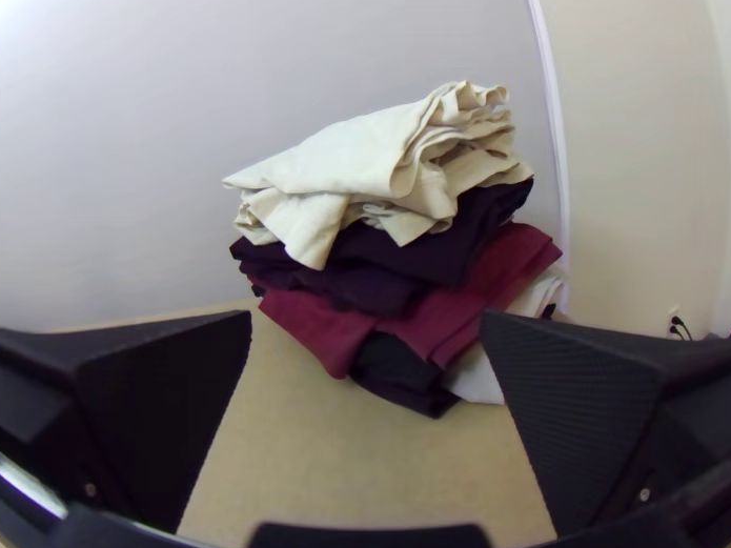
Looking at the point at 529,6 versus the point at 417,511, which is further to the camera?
the point at 529,6

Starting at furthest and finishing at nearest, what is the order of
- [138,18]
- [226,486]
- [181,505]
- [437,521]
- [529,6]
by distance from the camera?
[529,6] → [138,18] → [226,486] → [437,521] → [181,505]

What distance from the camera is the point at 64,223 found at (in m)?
0.53

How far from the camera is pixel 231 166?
0.56 m

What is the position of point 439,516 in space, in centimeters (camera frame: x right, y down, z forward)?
(4.2, 14.8, 17.9)

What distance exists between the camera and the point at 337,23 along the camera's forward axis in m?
0.51

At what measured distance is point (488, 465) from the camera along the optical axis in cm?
20.6

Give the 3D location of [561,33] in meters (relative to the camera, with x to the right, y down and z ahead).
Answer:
(0.409, -0.484, 0.540)

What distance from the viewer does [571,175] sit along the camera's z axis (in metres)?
0.65

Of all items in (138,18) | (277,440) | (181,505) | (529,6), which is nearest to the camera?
(181,505)

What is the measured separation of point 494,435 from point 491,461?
24 millimetres

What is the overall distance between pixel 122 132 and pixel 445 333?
62.6 centimetres

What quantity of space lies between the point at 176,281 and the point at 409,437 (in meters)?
0.53

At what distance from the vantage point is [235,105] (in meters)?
0.53

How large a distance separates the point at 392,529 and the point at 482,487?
0.06 m

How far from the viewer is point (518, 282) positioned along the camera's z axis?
0.889 ft

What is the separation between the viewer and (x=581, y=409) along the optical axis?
59 mm

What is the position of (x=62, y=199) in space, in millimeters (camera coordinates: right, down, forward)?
(-604, -123, 518)

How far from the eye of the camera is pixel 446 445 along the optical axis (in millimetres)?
234

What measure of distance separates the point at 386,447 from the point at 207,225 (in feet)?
1.62

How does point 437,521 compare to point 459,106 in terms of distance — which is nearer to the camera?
point 437,521

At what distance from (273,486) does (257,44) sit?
2.009 ft

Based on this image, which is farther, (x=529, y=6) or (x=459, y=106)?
(x=529, y=6)
